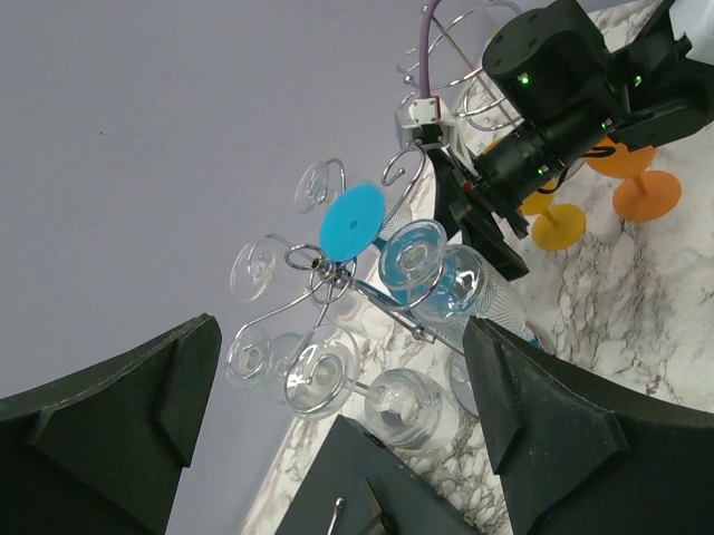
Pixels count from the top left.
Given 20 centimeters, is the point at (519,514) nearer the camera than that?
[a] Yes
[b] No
a

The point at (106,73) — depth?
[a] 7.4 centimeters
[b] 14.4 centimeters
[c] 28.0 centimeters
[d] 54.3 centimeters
d

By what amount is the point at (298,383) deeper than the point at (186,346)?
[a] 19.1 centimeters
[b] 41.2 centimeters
a

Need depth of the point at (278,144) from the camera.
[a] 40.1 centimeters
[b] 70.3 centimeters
b

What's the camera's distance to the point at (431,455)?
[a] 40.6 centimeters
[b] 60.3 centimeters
b

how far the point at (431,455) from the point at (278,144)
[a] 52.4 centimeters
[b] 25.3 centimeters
a

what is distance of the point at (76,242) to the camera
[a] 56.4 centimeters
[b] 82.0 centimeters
a

